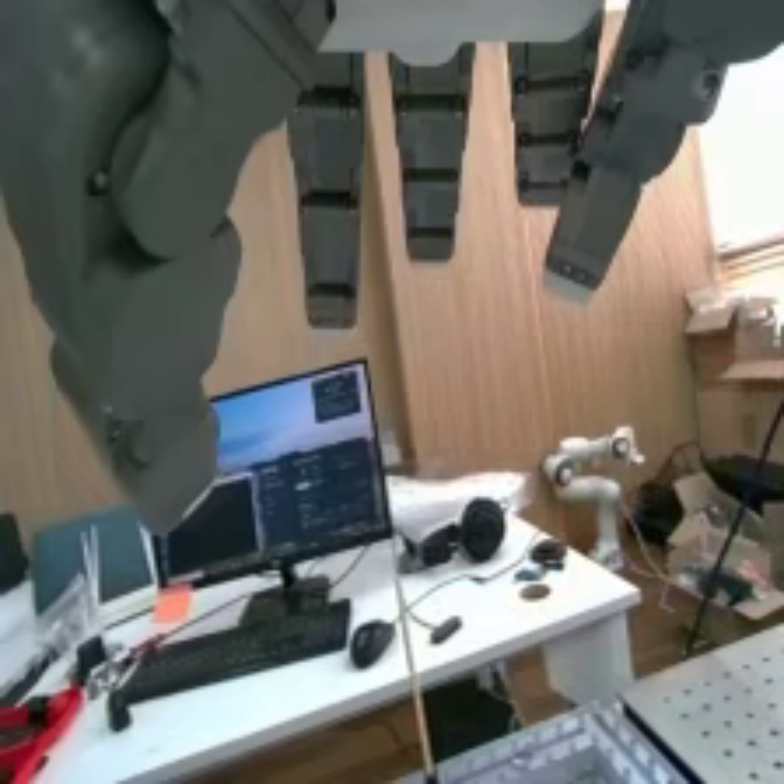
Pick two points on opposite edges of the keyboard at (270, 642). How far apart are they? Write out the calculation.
True size: about 43.7 cm
Opposite edges: (130, 679), (347, 623)
Size in pixels = sqrt((347 - 130)^2 + (679 - 623)^2) = 224 px
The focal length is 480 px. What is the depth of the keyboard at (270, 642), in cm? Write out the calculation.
Distance = focal length * true size / size in pixels = 480 * 43.7 / 224 = 93.6 cm
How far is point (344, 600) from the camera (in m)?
1.056
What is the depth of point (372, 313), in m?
2.959
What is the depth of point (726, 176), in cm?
316.8
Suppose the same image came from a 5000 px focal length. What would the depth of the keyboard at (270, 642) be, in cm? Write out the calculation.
Distance = focal length * true size / size in pixels = 5000 * 43.7 / 224 = 975.4 cm
